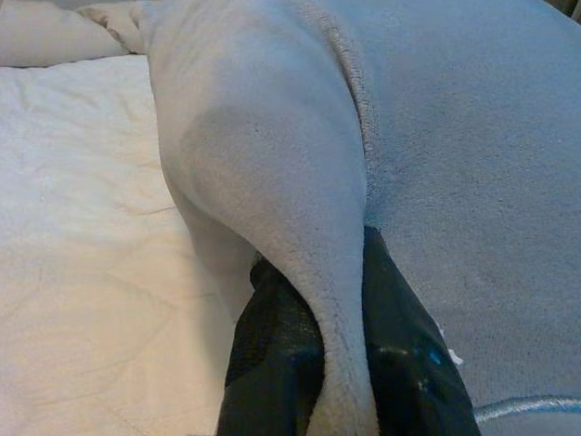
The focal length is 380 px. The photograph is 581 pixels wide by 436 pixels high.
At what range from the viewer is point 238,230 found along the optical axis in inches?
2.62

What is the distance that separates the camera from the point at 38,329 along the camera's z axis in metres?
0.301

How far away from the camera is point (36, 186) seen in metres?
0.458

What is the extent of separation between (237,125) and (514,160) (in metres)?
0.081

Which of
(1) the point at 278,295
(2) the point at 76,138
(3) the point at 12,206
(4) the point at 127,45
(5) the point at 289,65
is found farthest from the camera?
(4) the point at 127,45

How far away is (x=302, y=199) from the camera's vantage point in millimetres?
63

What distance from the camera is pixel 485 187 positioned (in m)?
0.102

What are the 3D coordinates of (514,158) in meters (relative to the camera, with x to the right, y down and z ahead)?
(0.063, -0.017, 0.105)

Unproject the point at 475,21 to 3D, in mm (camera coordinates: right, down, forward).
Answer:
(59, -62, 119)

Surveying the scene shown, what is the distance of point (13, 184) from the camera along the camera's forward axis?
460mm

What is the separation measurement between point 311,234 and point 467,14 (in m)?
0.105

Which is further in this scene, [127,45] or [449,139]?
[127,45]

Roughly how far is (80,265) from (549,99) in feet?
1.230

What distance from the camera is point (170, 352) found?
28.9 centimetres

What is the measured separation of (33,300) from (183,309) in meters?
0.127

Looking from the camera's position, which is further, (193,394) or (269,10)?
(193,394)

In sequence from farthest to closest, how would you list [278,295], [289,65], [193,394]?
[193,394] > [289,65] > [278,295]

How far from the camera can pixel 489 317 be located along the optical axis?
96mm

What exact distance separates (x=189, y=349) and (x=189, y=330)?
0.055 ft

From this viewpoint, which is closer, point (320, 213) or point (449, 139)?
point (320, 213)

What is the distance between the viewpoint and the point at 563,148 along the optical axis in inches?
4.14

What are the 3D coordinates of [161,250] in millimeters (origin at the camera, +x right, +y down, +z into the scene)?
(-126, 32, 375)

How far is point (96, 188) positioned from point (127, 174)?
0.140 ft
